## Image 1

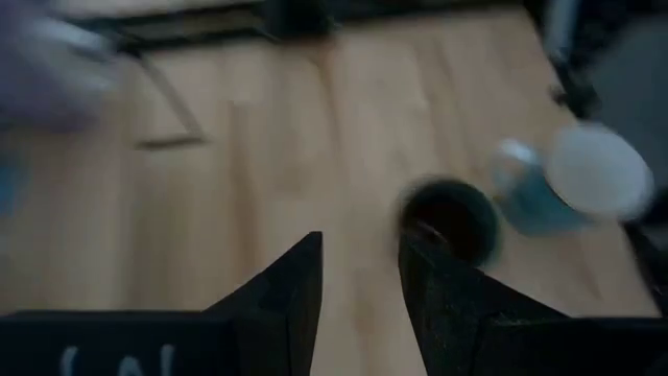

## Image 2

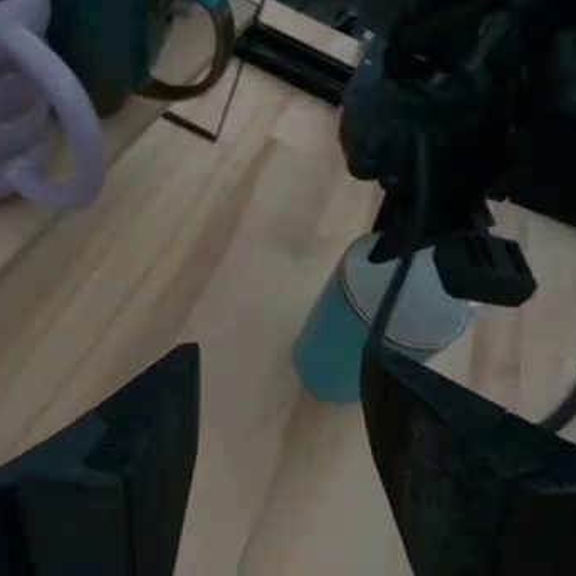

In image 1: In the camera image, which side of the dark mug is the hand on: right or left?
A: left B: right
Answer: A
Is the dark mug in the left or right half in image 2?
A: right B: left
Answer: B
